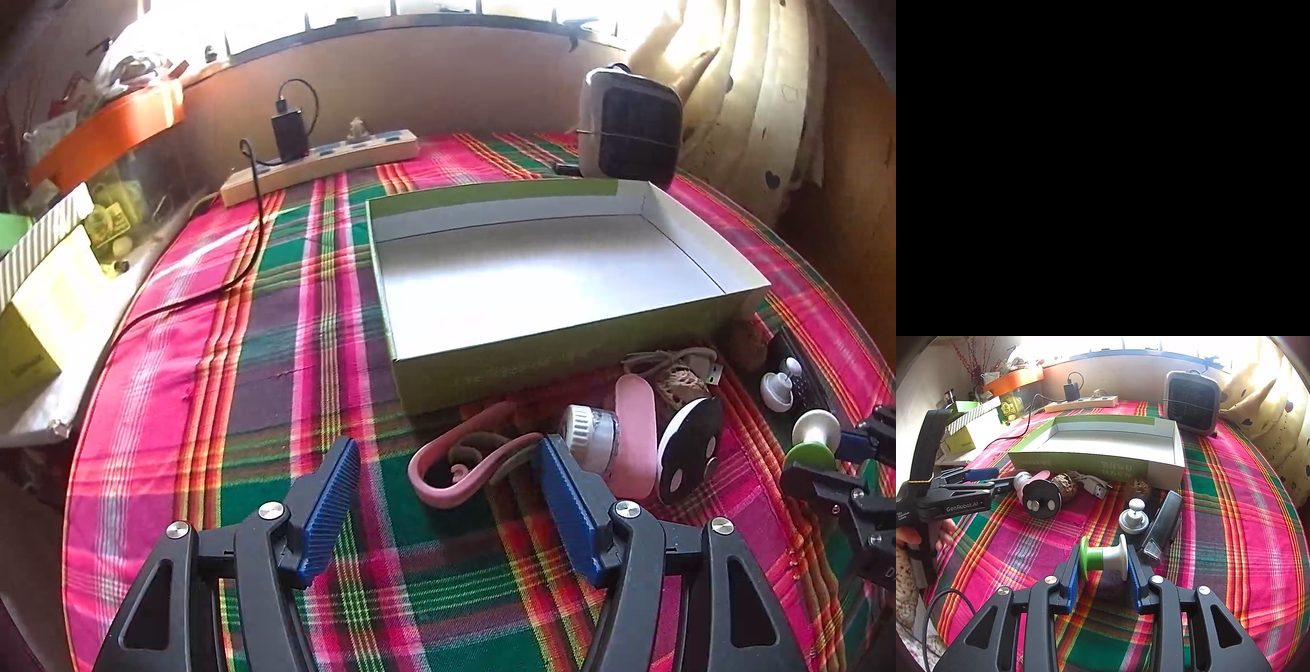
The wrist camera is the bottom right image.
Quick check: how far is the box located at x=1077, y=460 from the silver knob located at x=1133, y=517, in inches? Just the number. 3.7
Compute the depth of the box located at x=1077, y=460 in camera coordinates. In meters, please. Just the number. 0.175
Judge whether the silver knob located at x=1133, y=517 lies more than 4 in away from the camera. Yes.
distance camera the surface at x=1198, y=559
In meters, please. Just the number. 0.115
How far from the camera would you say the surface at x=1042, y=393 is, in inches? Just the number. 22.1
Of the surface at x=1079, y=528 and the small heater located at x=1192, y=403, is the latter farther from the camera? Yes.
